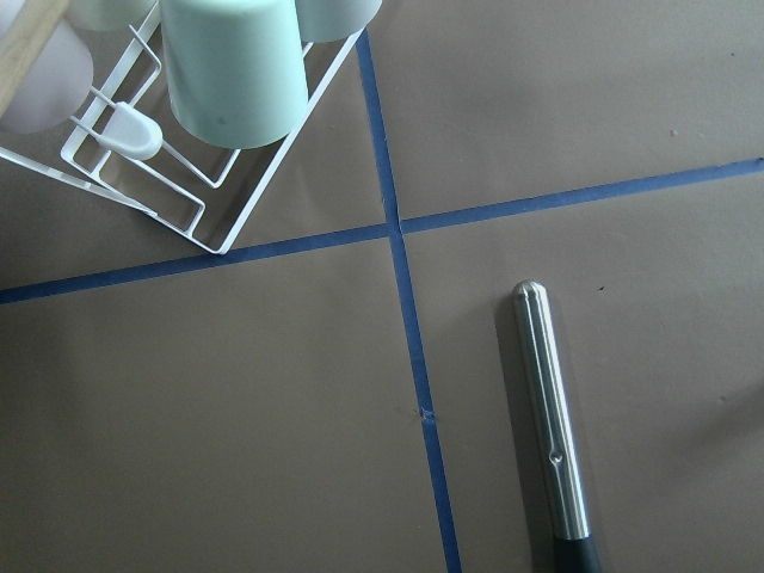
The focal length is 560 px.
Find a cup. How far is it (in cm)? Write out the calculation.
Position in the image: (236, 84)
Edges: (167, 77), (304, 64)
Size in pixels = sqrt((304 - 167)**2 + (77 - 64)**2) = 138 px
Real size ~ 6.8 cm
Depth = focal length * real size / size in pixels = 560 * 6.8 / 138 = 27.6 cm
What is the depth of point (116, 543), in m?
0.389
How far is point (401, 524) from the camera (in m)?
0.388
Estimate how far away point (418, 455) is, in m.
0.389
